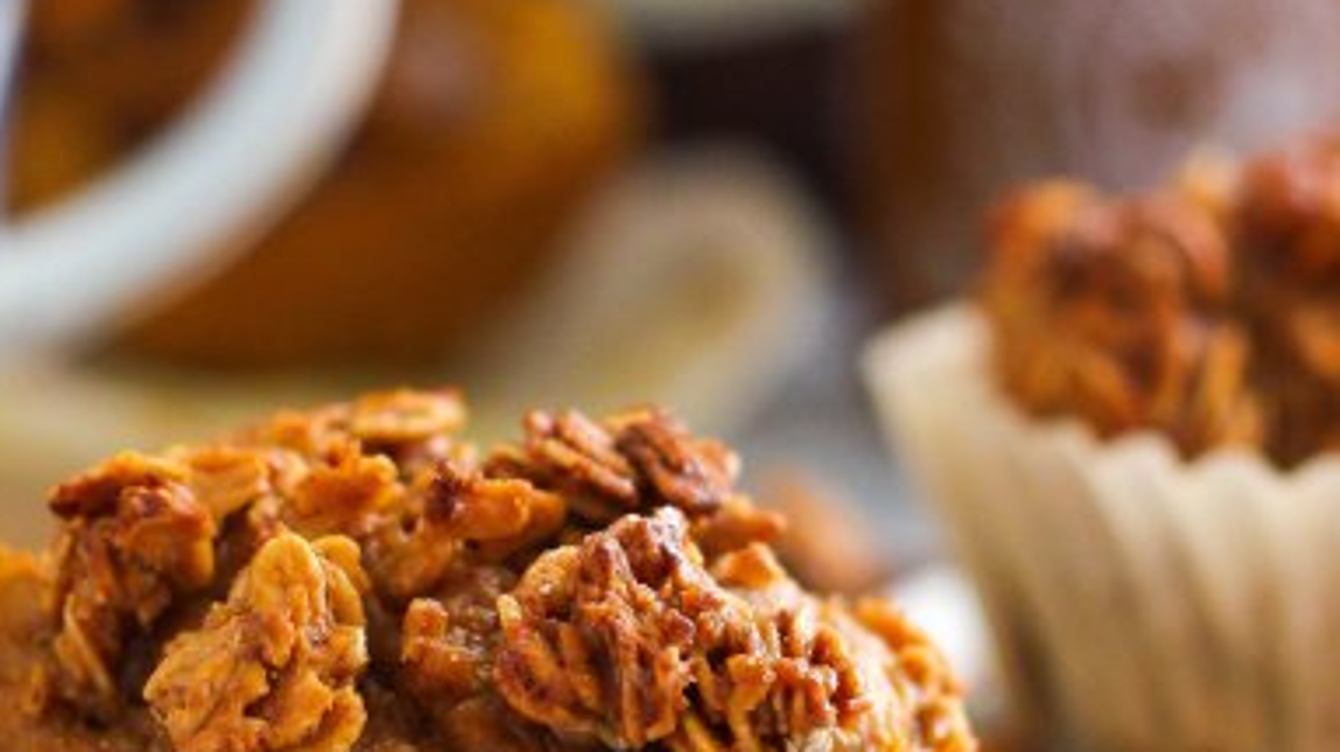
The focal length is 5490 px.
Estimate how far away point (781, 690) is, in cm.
36.8
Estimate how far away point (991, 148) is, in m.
0.63
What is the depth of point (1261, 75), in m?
0.62
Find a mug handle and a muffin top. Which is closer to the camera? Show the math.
Mug handle: at (274, 54), depth ~ 57.0 cm
Muffin top: at (484, 631), depth ~ 37.5 cm
Comparison: 37.5 < 57.0
Closer: muffin top
